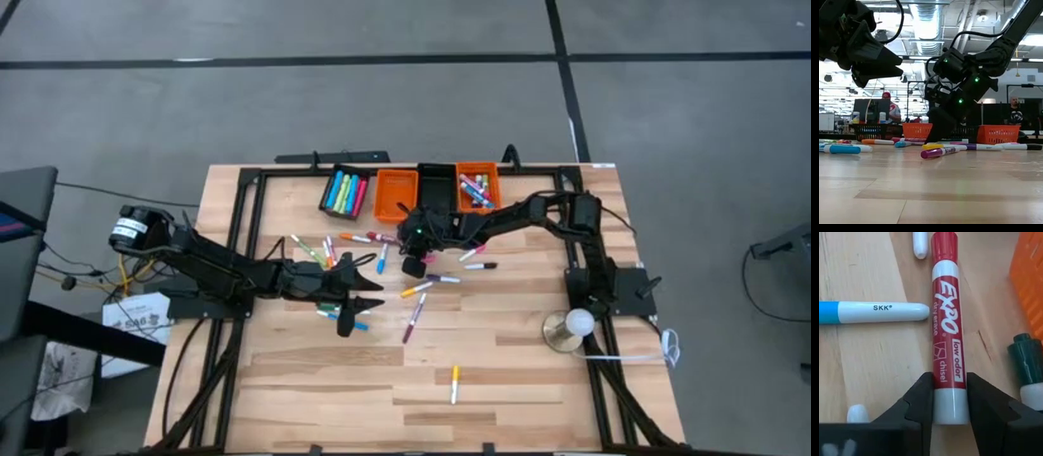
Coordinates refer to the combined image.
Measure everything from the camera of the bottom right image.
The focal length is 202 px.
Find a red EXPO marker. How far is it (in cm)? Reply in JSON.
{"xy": [944, 325], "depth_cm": 10.4}
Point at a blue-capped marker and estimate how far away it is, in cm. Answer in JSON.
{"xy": [845, 311], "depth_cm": 10.8}
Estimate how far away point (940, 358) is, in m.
0.10
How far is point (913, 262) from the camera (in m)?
0.14
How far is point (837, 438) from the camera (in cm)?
3.6
